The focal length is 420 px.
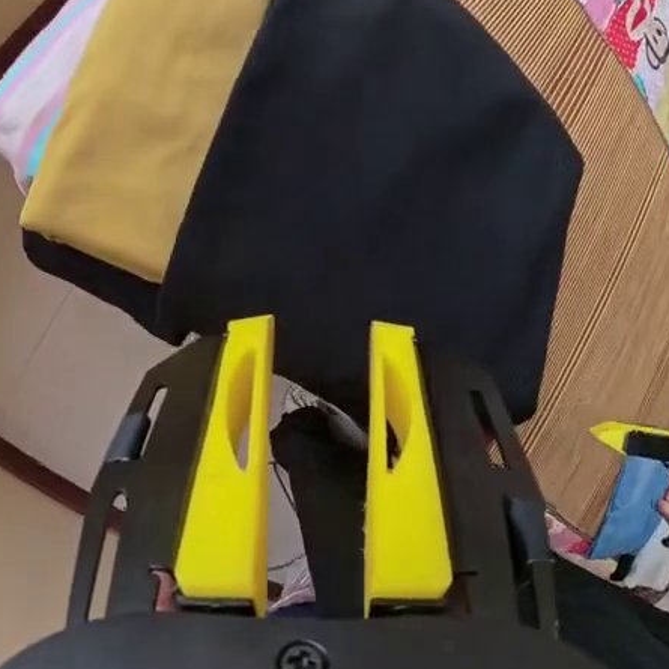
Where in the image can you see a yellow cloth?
(158, 63)

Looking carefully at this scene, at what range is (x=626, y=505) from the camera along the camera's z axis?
797 millimetres

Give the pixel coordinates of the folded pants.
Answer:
(375, 154)

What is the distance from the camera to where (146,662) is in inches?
1.73

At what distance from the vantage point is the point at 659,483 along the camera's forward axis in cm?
82.0

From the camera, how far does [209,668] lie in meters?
0.04

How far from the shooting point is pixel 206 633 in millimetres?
48

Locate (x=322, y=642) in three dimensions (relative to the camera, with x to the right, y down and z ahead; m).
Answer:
(-0.001, 0.042, 0.048)

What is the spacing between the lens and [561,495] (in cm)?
71.3

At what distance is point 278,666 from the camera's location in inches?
1.80

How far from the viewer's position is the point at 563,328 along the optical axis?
24.38 inches
